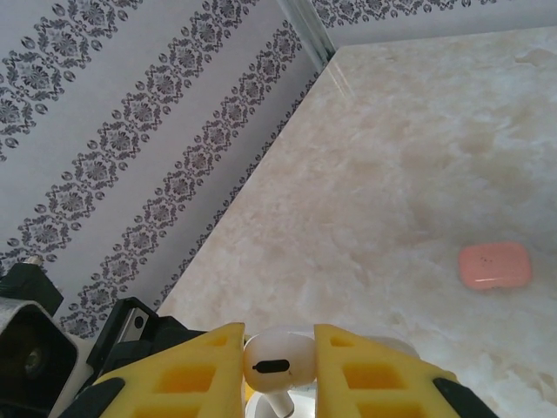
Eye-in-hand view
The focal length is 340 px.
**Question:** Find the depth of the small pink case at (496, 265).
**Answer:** 32.4 centimeters

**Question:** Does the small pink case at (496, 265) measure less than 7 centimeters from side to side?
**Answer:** Yes

